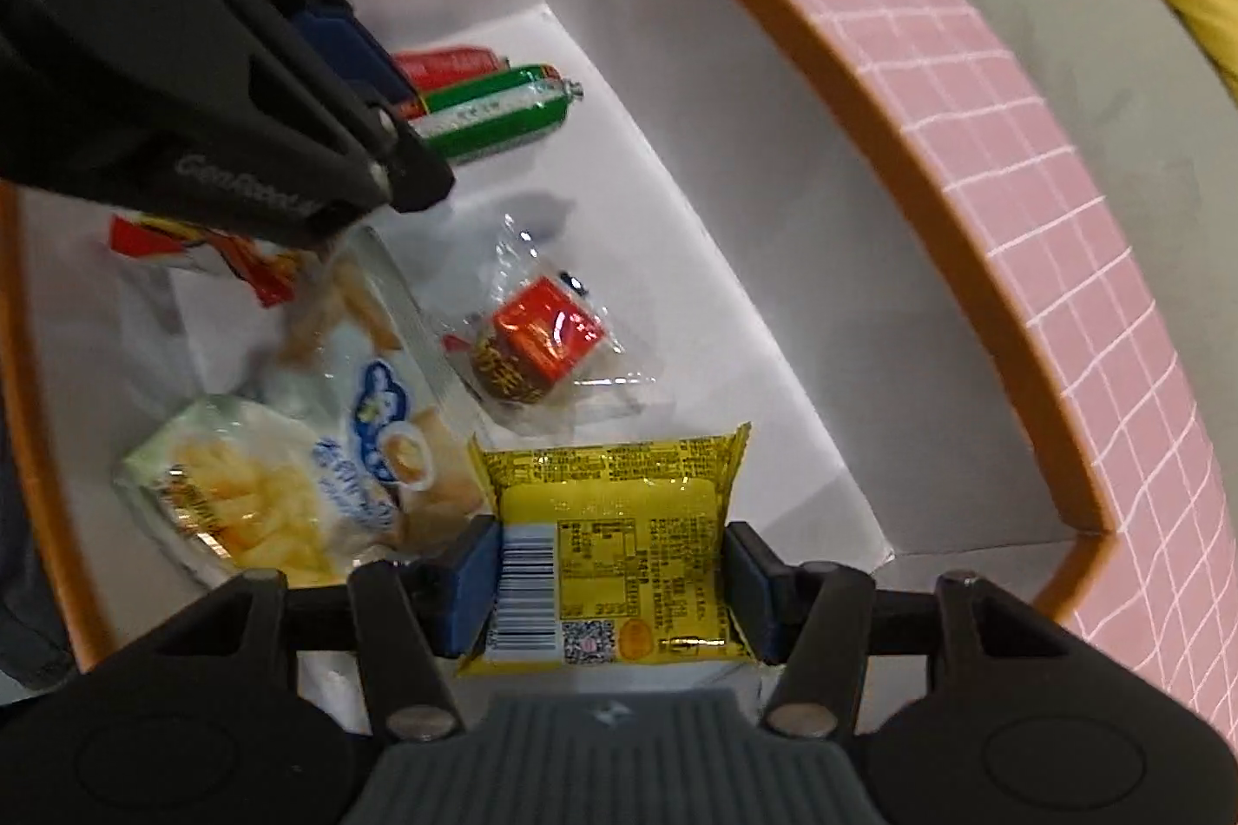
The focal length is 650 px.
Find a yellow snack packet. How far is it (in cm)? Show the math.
Position in the image: (611, 534)
Endpoints: (599, 446), (612, 661)
Size in pixels = √((612 − 599)² + (661 − 446)²) = 215 px
Real size ≈ 4.8 cm
Distance = focal length × real size ÷ size in pixels = 650 × 4.8 ÷ 215 = 14.5 cm
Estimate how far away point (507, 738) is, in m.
0.05
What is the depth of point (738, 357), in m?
0.24
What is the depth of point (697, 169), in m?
0.23
